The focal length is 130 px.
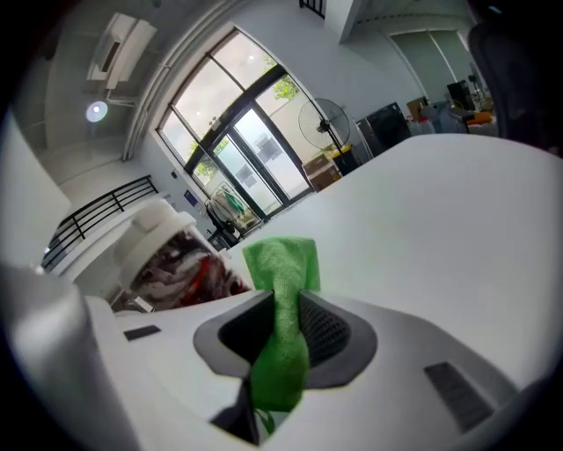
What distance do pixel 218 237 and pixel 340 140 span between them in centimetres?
355.7

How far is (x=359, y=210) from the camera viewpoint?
0.27 metres

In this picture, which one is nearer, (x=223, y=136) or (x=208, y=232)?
(x=223, y=136)

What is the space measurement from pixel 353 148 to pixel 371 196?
2.52 metres

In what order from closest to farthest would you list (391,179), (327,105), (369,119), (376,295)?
1. (376,295)
2. (391,179)
3. (369,119)
4. (327,105)

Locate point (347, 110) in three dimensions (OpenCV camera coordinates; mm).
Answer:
(1140, -2146, 1915)

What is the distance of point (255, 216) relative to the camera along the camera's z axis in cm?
365.8

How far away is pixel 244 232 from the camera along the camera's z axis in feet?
12.97

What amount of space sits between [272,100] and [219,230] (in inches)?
132.97

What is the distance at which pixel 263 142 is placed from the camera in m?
2.65

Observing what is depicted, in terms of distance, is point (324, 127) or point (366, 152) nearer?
point (324, 127)

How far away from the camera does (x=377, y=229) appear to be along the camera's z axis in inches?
7.95

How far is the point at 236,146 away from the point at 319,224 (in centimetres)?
326.0

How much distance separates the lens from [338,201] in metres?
0.37

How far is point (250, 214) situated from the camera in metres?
3.68

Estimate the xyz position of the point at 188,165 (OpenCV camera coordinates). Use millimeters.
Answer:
(-2732, -1647, 3023)

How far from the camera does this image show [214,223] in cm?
326.9

